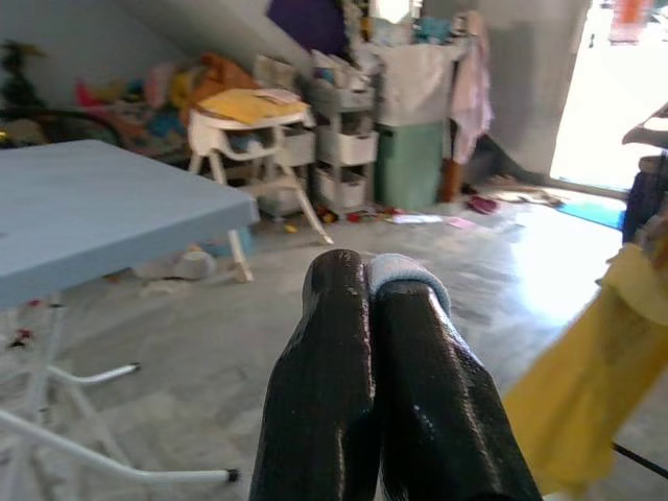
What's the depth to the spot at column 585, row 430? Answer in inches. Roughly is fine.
Approximately 23 in
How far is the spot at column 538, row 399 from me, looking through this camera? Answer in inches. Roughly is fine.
Approximately 23 in
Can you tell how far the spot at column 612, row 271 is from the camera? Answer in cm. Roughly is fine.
Approximately 55 cm
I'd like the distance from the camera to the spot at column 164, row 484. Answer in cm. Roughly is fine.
Approximately 103 cm
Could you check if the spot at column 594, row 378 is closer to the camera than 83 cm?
Yes
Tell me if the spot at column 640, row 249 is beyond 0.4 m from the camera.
Yes
